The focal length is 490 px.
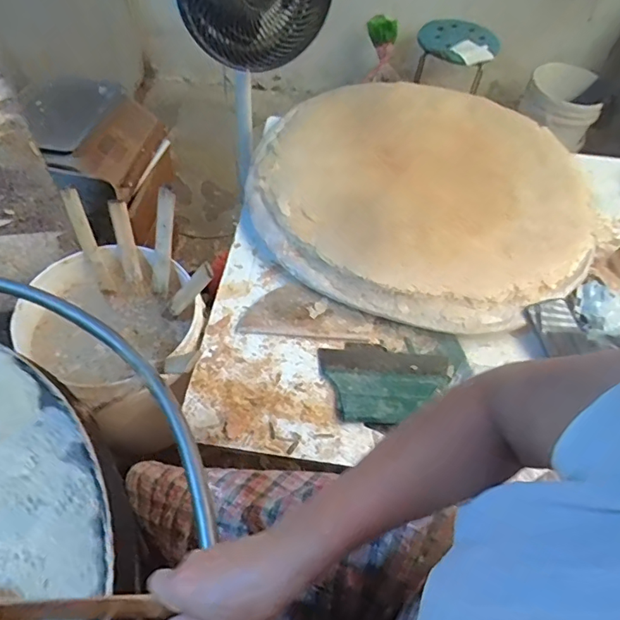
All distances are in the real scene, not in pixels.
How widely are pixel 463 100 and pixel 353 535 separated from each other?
39.86 inches

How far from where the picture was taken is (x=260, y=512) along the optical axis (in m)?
0.545

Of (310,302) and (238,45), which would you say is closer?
(310,302)

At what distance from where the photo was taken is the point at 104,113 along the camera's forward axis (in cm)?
128.7

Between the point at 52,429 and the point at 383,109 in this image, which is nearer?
the point at 52,429

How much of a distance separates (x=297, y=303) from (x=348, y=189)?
0.838 ft

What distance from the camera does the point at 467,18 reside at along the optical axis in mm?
1938

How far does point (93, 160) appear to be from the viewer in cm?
120.7

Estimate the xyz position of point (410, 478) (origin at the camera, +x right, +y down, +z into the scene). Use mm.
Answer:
(75, 126, 367)

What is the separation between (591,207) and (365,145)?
1.516 feet

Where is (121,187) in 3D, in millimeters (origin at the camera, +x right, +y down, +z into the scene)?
(-490, -319, 1281)

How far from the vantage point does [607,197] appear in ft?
3.340

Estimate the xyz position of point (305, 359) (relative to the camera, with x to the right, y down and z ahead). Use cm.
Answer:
(-0.7, 7.8, 77.7)

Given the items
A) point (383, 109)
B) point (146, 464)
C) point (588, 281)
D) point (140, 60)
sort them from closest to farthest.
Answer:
1. point (146, 464)
2. point (588, 281)
3. point (383, 109)
4. point (140, 60)

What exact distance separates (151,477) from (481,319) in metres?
0.545

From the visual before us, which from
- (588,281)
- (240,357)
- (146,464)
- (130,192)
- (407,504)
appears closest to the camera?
(407,504)

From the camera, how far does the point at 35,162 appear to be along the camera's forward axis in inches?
33.70

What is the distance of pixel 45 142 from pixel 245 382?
3.281 feet

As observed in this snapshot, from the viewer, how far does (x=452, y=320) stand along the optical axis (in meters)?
0.796

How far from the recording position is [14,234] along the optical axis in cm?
90.3

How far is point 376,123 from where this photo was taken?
3.434ft

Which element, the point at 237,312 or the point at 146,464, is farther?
the point at 237,312

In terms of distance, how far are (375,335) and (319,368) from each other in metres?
0.114
